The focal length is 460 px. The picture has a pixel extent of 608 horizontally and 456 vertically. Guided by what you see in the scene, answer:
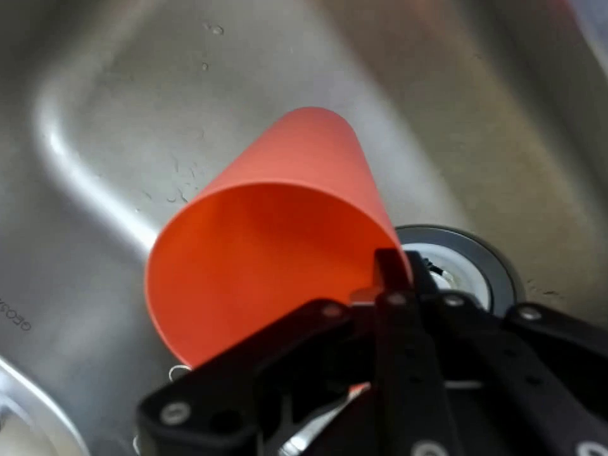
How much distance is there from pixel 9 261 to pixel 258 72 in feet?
0.757

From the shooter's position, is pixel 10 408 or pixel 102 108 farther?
pixel 102 108

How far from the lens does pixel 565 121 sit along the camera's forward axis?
0.327m

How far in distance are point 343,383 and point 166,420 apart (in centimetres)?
5.4

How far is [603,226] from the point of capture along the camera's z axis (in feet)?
1.198

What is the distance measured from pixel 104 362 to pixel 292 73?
272 millimetres

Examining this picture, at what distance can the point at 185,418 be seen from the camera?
0.276ft

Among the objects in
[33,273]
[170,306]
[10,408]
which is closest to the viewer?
[170,306]

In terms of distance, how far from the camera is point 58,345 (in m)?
0.348

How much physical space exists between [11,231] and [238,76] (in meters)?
0.207

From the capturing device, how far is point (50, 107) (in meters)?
0.387

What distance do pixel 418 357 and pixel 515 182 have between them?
12.45 inches

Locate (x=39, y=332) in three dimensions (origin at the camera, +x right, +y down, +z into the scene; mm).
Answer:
(-191, 76, 341)

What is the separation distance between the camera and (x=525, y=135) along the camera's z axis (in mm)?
347

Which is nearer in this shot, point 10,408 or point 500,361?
point 500,361

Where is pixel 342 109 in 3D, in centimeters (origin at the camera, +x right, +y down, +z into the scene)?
(3.1, -9.3, 36.3)

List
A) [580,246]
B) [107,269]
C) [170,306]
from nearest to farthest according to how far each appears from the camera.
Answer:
1. [170,306]
2. [580,246]
3. [107,269]

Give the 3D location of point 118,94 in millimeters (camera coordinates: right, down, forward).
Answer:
(-151, -109, 384)

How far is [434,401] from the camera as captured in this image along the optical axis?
0.264 ft

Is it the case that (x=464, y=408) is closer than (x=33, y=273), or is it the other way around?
(x=464, y=408)

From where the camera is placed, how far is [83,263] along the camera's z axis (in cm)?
39.8

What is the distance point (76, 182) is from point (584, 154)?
16.18 inches

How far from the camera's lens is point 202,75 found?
1.203 feet
